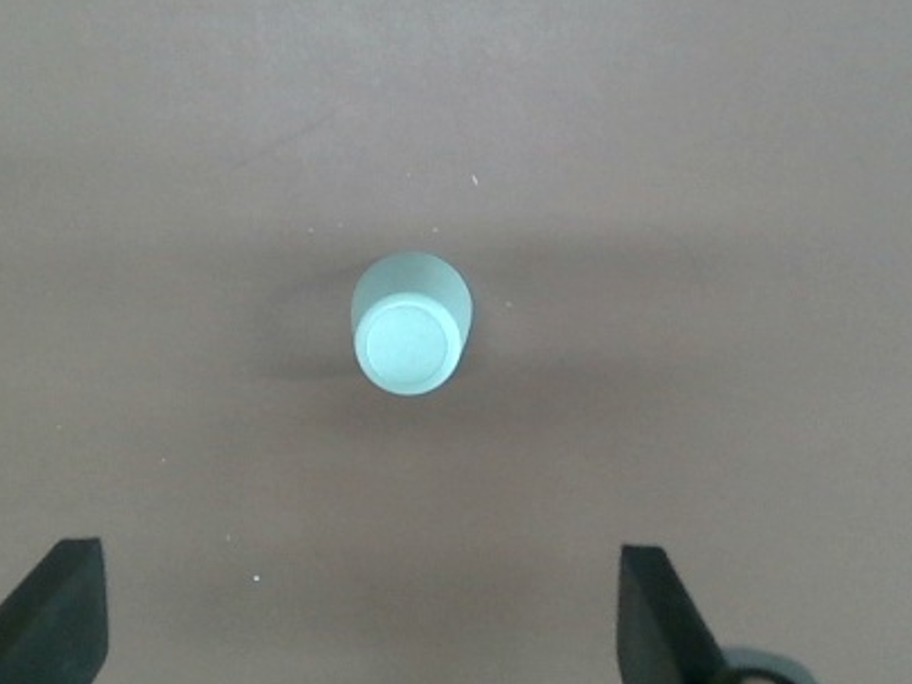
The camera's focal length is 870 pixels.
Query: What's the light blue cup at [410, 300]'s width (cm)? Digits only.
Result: 6.4
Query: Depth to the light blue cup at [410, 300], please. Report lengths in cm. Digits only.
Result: 45.9
